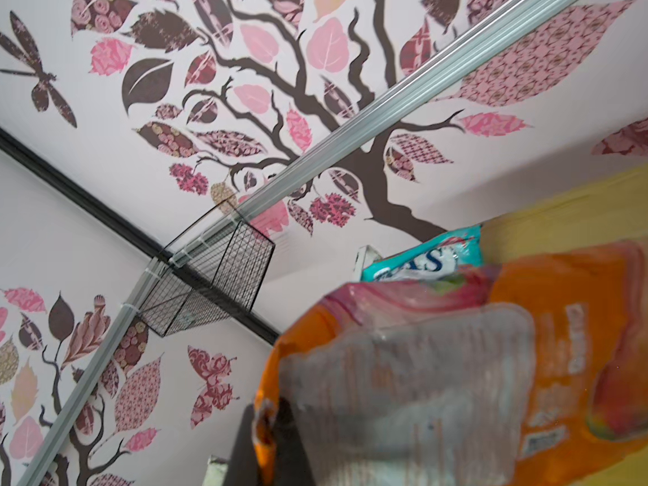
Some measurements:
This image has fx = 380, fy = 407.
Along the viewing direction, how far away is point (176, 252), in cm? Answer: 91.3
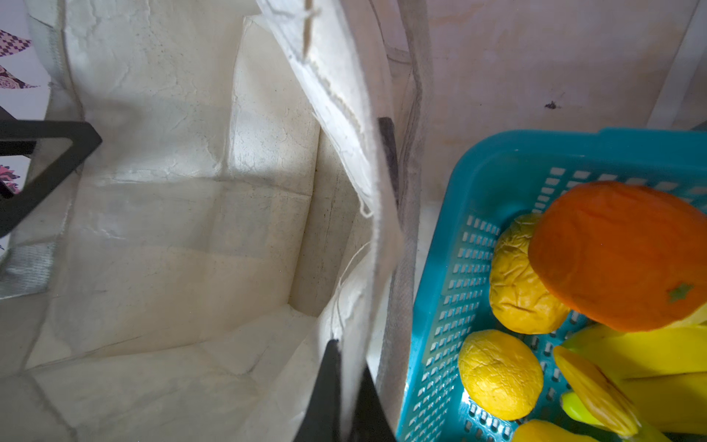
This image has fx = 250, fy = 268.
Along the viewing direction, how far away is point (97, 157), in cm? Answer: 18.9
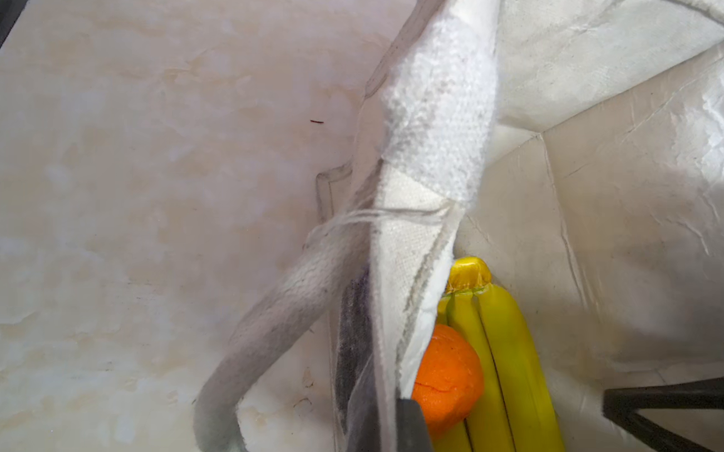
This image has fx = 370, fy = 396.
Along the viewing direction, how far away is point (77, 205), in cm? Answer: 31.0
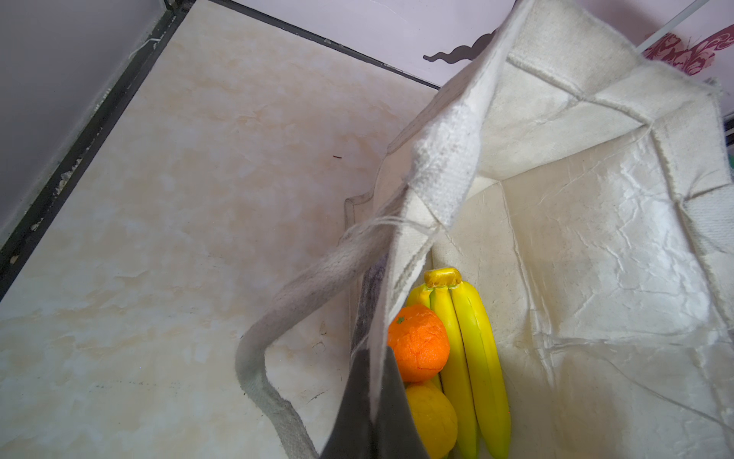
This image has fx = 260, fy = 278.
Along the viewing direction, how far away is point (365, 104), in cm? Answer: 46.2
